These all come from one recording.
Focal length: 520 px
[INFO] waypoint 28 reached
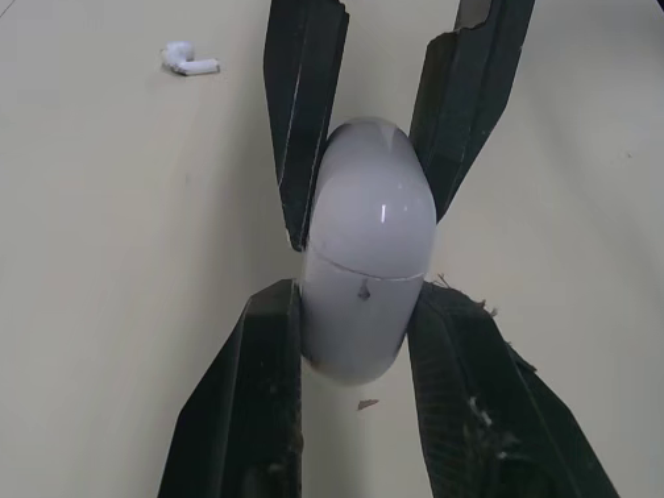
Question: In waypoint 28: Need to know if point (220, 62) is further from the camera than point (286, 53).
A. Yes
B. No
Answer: A

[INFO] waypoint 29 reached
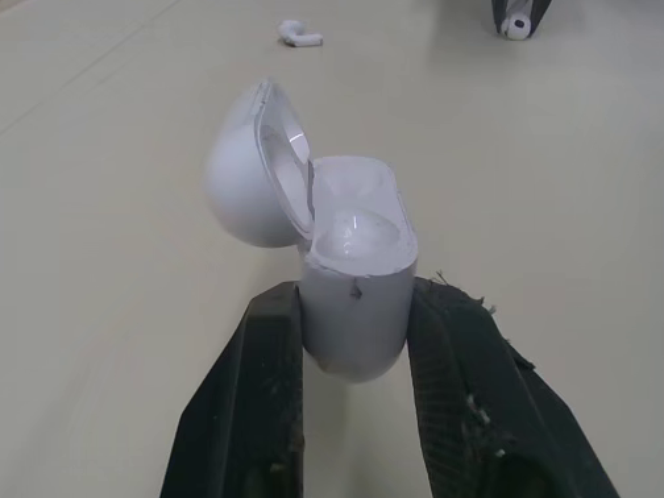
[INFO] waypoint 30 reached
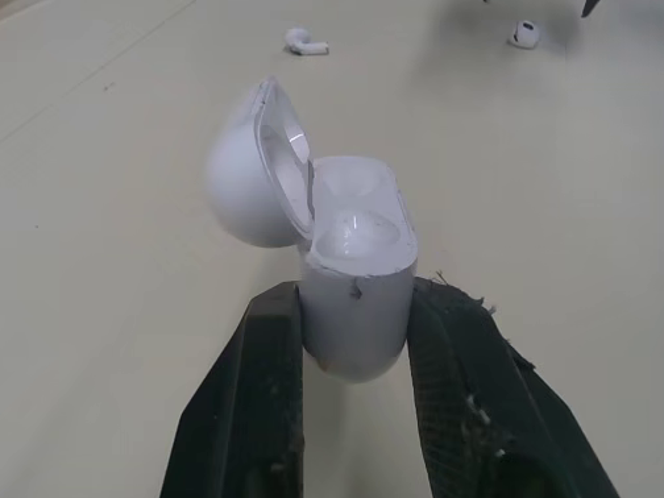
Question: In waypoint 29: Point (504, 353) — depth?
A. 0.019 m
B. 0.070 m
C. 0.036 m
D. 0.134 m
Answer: B

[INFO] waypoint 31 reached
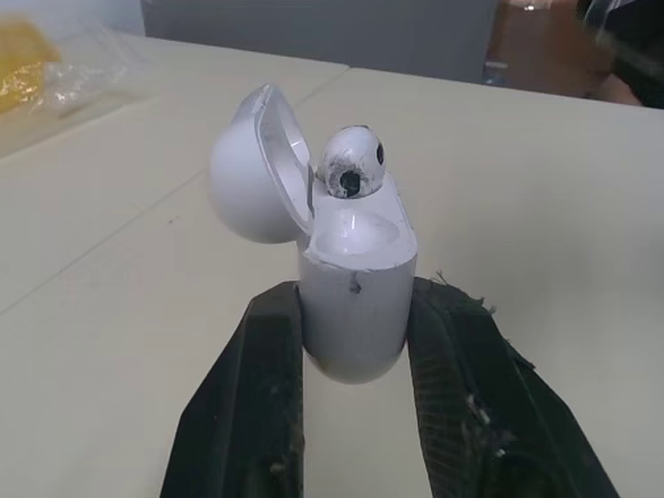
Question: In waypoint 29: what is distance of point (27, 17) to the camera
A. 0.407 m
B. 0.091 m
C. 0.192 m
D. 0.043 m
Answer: A

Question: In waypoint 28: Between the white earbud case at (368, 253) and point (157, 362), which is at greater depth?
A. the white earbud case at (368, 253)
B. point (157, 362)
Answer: B

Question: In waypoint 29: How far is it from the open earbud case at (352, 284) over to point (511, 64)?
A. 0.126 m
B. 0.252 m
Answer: B

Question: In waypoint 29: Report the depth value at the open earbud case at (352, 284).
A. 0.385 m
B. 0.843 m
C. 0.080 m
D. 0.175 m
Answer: C

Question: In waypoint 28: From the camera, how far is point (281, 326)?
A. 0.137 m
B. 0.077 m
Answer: B

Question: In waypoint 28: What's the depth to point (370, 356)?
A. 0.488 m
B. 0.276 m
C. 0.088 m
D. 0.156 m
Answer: C

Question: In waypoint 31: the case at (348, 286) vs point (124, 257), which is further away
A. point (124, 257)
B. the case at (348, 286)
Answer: A

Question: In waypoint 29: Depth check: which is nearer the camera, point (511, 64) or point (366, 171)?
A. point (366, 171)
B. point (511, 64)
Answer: A

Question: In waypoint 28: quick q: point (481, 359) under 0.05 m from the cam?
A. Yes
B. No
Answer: B

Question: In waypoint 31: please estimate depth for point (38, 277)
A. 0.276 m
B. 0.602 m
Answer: A

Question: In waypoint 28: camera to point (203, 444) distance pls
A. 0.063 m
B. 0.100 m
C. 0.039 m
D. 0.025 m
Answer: A

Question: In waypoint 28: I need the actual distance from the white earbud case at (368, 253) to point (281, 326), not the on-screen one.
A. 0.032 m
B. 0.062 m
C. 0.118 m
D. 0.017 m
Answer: D

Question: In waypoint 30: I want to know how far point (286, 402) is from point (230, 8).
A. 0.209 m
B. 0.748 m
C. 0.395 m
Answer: C

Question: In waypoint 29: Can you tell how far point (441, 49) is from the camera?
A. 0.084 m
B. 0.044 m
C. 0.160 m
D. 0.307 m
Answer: D

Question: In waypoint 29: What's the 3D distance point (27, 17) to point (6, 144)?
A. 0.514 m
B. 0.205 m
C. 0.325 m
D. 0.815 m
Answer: B

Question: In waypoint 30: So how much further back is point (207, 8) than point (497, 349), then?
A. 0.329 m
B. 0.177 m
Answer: A

